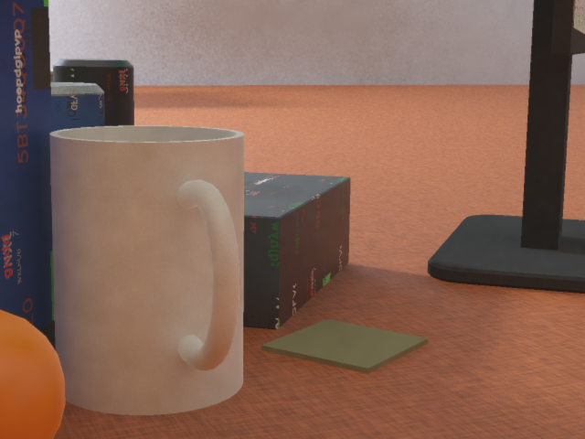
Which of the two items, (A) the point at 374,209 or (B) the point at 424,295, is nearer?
(B) the point at 424,295

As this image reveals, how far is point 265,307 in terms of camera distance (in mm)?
524

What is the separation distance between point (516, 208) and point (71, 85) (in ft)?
1.664

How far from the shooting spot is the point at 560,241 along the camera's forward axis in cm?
72.2

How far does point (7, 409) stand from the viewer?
0.313 meters

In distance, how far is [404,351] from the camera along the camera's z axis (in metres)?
0.484

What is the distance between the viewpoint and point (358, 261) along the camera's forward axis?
696 mm

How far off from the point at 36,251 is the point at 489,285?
0.307 metres

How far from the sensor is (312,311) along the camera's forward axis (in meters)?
0.562

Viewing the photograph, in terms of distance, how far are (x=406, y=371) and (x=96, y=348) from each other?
14.3 cm

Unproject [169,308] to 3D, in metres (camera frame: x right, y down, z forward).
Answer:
(-0.048, 0.035, 0.397)

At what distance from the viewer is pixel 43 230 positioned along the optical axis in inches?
16.97

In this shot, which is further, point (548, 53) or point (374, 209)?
point (374, 209)

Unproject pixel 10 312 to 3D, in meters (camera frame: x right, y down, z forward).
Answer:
(-0.114, 0.038, 0.411)

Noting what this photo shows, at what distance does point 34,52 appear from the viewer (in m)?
0.415

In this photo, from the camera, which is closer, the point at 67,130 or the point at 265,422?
the point at 265,422

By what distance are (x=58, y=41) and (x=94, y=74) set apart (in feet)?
9.354
